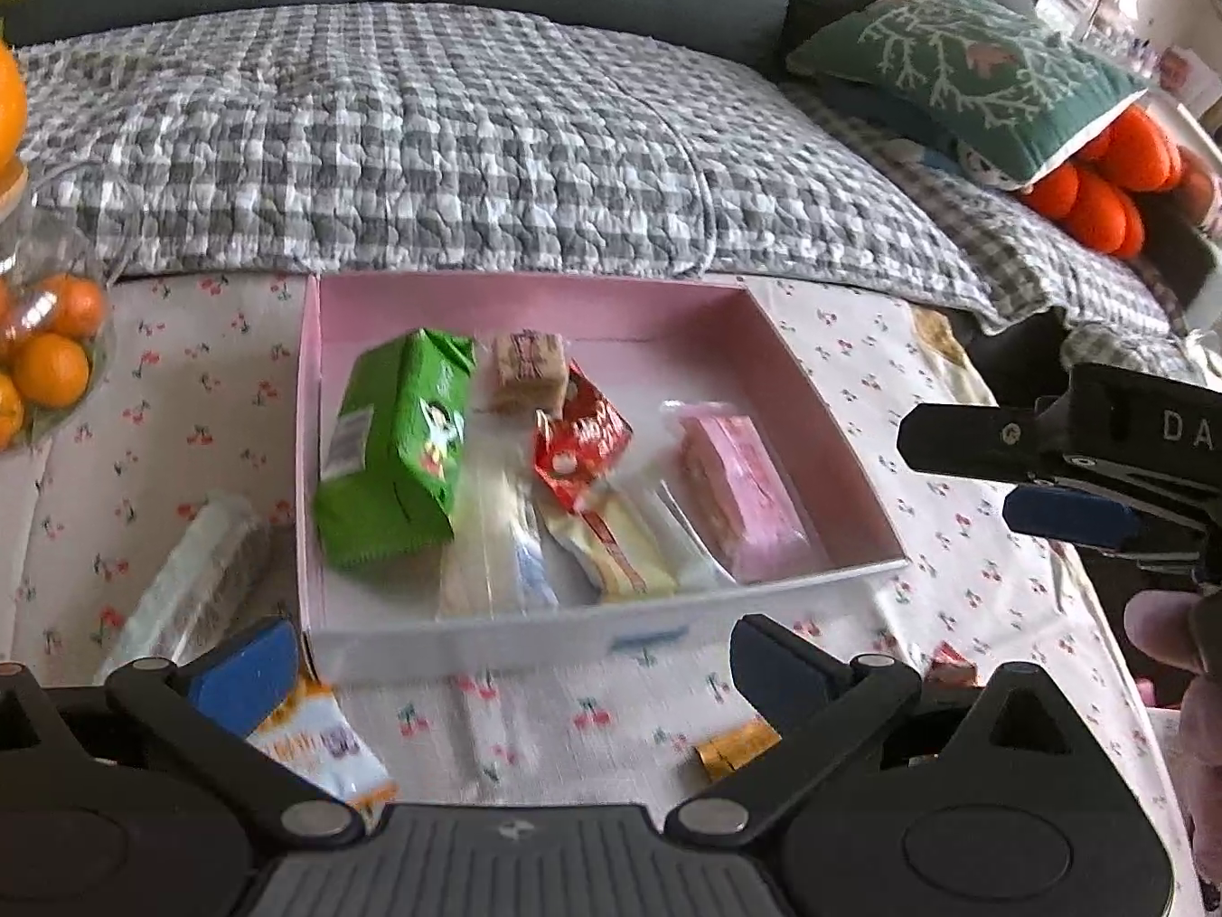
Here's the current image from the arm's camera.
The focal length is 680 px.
1. Were the photo reflected across its vertical midline, where would the green packet at <390, 459> end up, left or right?
right
2. If I poke the green embroidered cushion at <1008, 84> on its left side, will it slide toward the centre of the photo?
no
